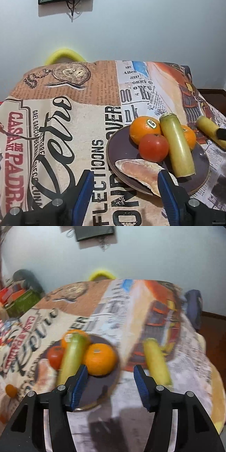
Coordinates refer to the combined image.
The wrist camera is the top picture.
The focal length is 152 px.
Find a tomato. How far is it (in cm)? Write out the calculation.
Location: (154, 147)
Endpoints: (138, 146), (168, 150)
Size in the image = sqrt((168 - 138)**2 + (150 - 146)**2) = 30 px
Physical size ~ 4.9 cm
Distance = focal length * physical size / size in the image = 152 * 4.9 / 30 = 24.8 cm
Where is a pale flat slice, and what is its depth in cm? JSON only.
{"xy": [141, 173], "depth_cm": 22.1}
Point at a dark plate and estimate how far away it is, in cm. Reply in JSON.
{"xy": [116, 153], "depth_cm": 26.6}
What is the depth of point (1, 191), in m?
0.168
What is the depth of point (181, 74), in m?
0.533
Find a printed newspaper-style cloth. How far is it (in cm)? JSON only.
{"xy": [52, 136], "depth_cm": 26.8}
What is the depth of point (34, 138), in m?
0.275
